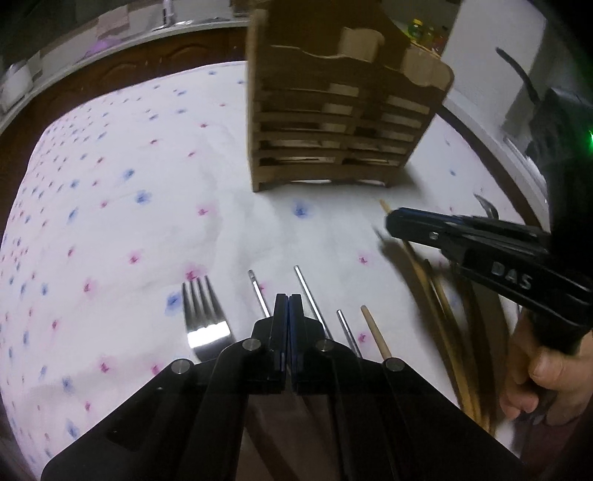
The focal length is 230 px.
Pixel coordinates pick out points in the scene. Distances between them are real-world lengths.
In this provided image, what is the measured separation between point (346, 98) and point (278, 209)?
9.5cm

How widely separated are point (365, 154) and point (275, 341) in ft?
0.517

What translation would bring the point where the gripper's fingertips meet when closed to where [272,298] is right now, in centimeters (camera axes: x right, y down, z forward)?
(-0.7, 0.0, 0.9)

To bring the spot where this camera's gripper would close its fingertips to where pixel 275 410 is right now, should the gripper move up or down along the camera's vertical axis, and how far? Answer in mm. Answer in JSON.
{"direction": "down", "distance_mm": 61}

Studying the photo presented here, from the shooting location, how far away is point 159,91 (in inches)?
10.32

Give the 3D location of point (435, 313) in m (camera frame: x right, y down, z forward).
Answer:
(0.119, 0.056, 0.146)

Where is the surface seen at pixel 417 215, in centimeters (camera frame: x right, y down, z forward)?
(9.1, -1.9, 13.9)

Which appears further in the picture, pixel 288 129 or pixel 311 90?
pixel 288 129

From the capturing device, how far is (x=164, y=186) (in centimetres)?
17.2

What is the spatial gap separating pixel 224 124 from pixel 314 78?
0.499 feet

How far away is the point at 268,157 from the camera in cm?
15.9

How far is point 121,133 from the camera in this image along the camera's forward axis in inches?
8.12

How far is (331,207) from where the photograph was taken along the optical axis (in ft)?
0.599

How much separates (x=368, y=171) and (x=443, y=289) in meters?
0.124

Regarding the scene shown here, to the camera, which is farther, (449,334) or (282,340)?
(449,334)

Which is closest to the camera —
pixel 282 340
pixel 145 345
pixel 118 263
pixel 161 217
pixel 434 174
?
pixel 282 340

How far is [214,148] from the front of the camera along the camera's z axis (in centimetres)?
20.2

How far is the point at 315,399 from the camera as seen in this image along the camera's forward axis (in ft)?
0.364

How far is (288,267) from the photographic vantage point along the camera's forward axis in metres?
0.151

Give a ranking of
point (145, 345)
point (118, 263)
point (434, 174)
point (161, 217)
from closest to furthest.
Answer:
point (145, 345)
point (118, 263)
point (161, 217)
point (434, 174)

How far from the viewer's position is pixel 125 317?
0.116 meters

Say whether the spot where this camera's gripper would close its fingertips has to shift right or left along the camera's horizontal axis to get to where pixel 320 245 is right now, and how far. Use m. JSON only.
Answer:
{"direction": "right", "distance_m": 0.025}

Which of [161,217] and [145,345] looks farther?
[161,217]

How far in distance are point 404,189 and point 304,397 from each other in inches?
8.29

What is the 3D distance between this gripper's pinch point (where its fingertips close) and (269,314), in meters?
0.013

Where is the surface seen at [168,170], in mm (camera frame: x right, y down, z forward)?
(-105, -66, 181)

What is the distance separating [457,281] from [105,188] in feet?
1.120
